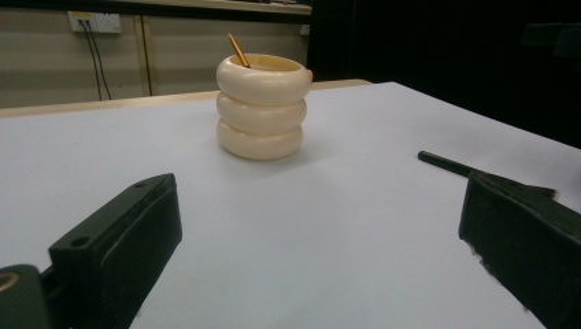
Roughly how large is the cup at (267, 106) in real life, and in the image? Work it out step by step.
Actual span ≈ 9.6 cm
Opposite edges: (217, 106), (306, 106)
Apparent span = 306 − 217 = 89 px
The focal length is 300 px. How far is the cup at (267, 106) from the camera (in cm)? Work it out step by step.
Distance from the camera = focal length × actual span / apparent span = 300 × 9.6 / 89 = 32.4 cm
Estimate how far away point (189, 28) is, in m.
1.425
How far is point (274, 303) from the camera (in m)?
0.188
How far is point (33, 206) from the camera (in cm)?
23.5
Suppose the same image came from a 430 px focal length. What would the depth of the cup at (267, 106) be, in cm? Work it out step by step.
Distance from the camera = focal length × actual span / apparent span = 430 × 9.6 / 89 = 46.4 cm
